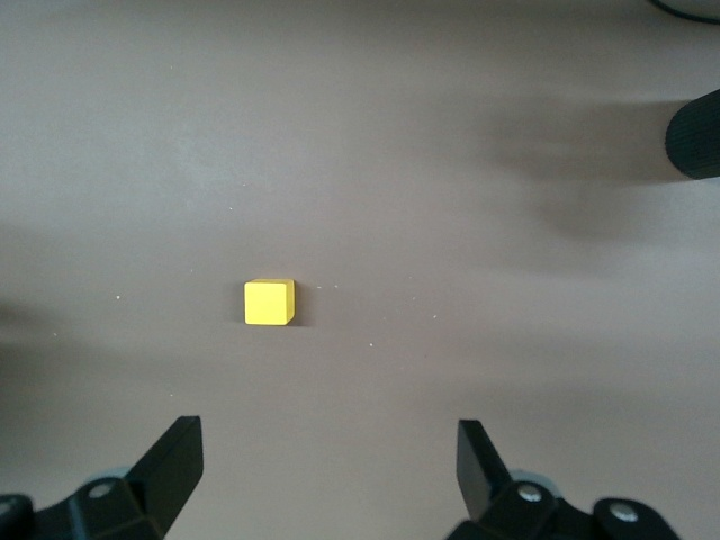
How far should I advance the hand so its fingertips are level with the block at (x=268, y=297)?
about 34.9 cm

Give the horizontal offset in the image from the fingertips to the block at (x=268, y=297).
9.7 cm left

